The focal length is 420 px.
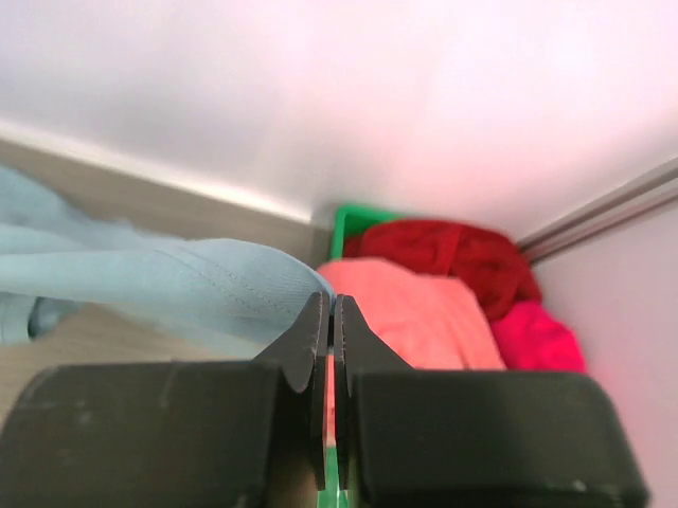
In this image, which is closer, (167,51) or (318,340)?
(318,340)

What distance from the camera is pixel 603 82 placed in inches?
12.29

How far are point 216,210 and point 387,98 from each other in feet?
0.856

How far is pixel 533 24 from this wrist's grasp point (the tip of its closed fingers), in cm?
25.4

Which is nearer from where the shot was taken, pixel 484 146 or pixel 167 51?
pixel 167 51

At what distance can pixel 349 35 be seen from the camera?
0.307m

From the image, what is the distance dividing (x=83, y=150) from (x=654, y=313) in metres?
0.628

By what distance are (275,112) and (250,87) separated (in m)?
0.035

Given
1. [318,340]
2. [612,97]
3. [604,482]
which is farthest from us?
[612,97]

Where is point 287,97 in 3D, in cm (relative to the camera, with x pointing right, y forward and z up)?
(-4.8, 37.3, 14.0)

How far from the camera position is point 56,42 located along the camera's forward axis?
34.8cm

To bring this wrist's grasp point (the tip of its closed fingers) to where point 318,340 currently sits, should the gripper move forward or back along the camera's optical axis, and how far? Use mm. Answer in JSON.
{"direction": "back", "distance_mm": 51}

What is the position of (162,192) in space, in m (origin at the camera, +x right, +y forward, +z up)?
(-0.216, 0.500, 0.075)

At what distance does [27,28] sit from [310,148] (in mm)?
258

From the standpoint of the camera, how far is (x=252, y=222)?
0.523 m

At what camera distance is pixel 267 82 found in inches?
14.12

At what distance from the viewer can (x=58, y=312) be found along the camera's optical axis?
419 mm

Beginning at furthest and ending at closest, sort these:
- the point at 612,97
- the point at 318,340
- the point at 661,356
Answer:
the point at 661,356 → the point at 612,97 → the point at 318,340

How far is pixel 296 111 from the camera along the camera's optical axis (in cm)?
38.8

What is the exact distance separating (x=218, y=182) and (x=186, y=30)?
0.213 meters

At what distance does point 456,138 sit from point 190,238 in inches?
12.55

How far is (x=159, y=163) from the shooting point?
495 millimetres

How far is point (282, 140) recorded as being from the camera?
428mm

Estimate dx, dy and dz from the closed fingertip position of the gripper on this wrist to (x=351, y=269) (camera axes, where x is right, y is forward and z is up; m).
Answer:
(0.013, 0.272, 0.002)

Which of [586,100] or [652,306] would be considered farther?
[652,306]

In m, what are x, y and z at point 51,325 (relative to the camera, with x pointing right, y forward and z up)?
(-0.293, 0.415, -0.073)

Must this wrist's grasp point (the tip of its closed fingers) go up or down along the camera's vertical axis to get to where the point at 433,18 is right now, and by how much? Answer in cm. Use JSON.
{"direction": "up", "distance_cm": 18.1}
